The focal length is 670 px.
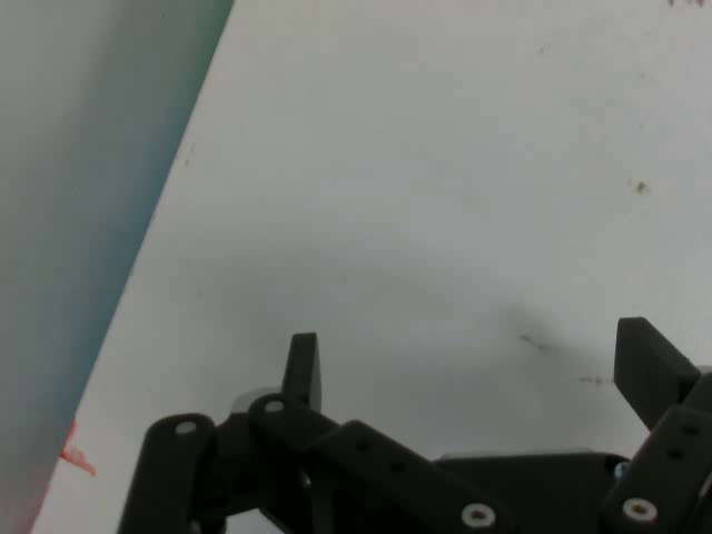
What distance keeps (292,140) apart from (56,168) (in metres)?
0.126

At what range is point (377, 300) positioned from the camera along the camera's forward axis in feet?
0.865

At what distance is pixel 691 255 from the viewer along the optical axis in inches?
9.36

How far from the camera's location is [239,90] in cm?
29.0

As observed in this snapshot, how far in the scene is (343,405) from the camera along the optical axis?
262 millimetres

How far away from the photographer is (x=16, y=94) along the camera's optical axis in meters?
0.306

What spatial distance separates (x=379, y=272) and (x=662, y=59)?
13.0 centimetres

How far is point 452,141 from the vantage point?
0.264m

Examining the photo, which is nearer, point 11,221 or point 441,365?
point 441,365

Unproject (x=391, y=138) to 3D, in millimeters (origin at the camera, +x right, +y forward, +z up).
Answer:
(14, 270, 51)

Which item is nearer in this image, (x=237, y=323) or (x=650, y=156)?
(x=650, y=156)

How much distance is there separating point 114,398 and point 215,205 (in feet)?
0.304

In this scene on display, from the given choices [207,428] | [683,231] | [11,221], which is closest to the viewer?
[207,428]

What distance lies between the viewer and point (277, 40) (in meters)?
0.288

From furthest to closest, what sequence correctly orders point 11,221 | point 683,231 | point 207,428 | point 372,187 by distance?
point 11,221 → point 372,187 → point 683,231 → point 207,428

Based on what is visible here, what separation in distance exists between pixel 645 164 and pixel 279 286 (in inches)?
5.75

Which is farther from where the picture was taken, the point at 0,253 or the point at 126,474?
the point at 0,253

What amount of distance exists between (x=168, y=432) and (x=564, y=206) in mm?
175

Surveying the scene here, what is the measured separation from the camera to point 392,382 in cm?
25.9

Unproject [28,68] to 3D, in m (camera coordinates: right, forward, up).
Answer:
(-0.148, 0.307, 0.090)

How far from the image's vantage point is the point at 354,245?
269 millimetres

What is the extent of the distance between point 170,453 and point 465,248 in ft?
0.531

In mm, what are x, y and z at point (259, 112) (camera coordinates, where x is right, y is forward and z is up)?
(-41, 286, 65)
